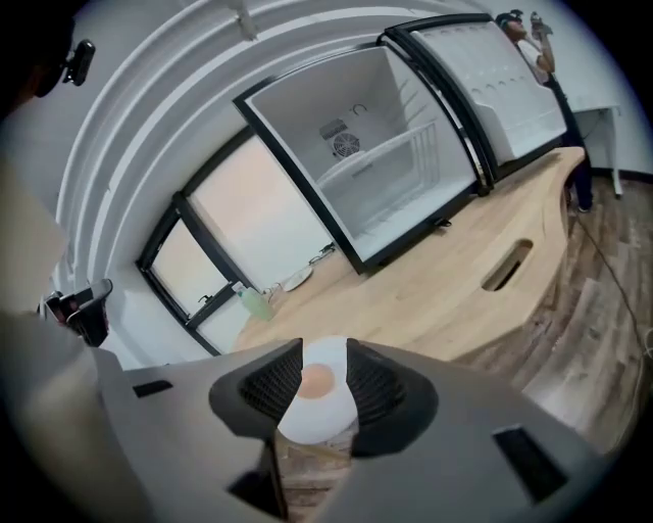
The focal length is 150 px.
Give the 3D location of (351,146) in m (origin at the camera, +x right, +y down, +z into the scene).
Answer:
(0.079, -0.365, 0.410)

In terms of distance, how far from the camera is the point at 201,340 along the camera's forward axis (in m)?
1.257

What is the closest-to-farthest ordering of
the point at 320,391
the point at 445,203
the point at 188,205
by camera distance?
the point at 320,391 → the point at 445,203 → the point at 188,205

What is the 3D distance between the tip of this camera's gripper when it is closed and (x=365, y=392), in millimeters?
51

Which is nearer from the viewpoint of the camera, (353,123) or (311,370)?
(311,370)

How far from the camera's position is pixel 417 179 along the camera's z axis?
1.488ft

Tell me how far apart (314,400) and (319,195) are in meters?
0.318

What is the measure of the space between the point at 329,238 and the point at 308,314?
79.4 centimetres

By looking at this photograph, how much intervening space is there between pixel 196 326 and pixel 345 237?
5.796 ft

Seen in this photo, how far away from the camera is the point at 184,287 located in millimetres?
1143

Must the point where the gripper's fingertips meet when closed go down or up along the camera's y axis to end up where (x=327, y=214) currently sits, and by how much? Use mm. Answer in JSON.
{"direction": "up", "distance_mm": 145}

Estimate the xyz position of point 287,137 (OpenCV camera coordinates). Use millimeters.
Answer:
(-120, -392, 393)

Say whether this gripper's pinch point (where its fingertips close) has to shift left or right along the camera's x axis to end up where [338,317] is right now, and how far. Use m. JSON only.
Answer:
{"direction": "right", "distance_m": 0.031}

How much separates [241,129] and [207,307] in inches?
58.41

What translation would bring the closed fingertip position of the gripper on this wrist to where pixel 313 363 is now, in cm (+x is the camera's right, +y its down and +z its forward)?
(-1.2, 10.2, 10.9)

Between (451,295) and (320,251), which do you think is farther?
(320,251)

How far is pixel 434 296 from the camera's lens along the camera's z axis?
7.31 inches

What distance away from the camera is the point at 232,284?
3.616 ft

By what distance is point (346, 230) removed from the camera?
0.296 m

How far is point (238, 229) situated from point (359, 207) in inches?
38.33

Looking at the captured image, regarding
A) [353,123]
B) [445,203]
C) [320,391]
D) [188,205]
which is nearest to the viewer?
[320,391]

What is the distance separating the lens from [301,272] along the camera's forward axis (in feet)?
2.308

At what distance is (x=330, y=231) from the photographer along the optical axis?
28.8 centimetres

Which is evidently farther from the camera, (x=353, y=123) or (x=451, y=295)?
(x=353, y=123)

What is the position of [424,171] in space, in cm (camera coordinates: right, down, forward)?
(32.3, -30.2, 40.9)

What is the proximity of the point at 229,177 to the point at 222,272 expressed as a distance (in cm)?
72.3

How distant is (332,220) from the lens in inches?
11.06
